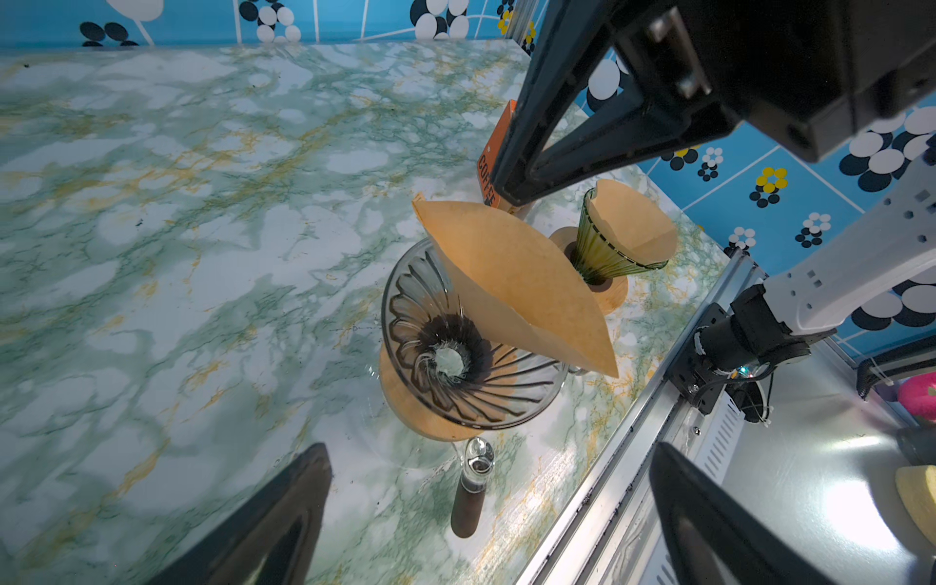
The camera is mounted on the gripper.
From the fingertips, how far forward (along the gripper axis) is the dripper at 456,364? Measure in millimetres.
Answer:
126 mm.
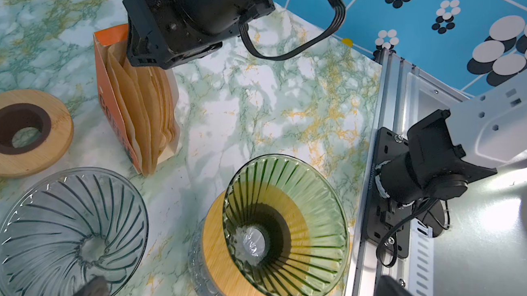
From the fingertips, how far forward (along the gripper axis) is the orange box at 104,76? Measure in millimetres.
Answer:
220 mm.
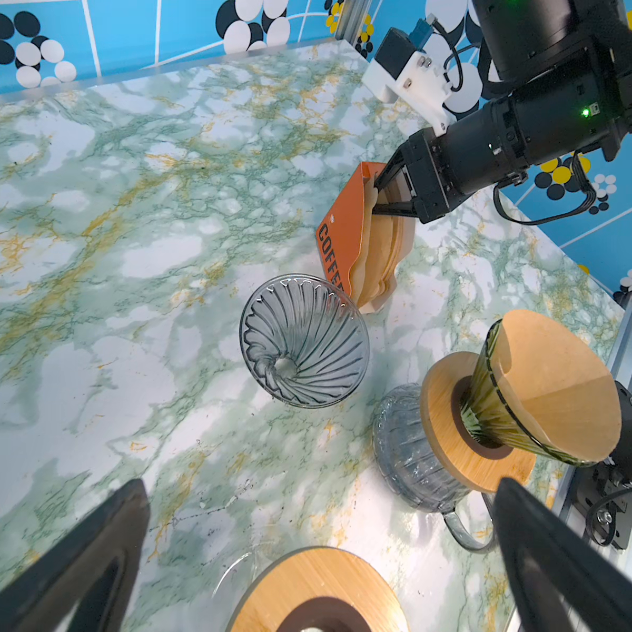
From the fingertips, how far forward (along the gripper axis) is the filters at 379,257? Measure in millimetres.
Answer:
284 mm.
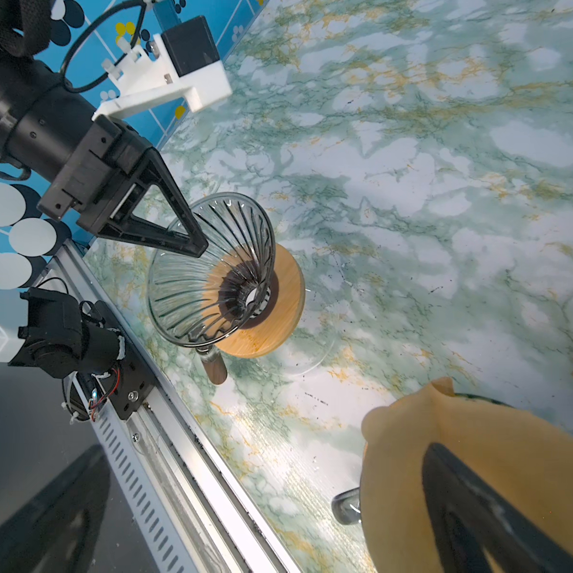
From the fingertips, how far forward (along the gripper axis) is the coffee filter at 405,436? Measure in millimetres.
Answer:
40 mm.
